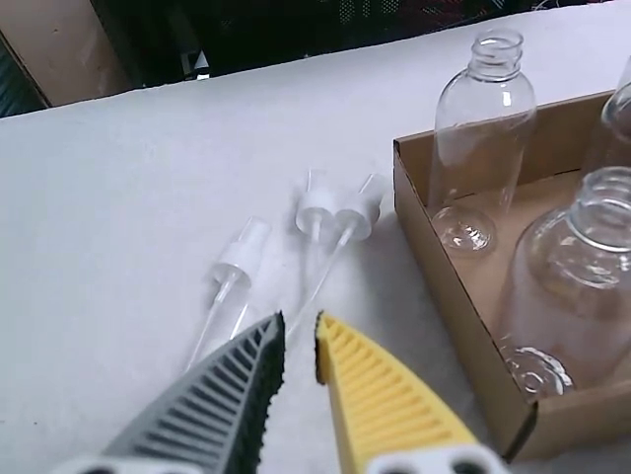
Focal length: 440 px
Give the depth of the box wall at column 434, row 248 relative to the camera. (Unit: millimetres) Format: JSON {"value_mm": 207}
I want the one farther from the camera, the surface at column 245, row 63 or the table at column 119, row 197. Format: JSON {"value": "surface at column 245, row 63"}
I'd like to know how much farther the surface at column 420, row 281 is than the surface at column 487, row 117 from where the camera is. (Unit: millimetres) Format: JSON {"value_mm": 49}
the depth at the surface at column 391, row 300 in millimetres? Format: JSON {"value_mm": 233}
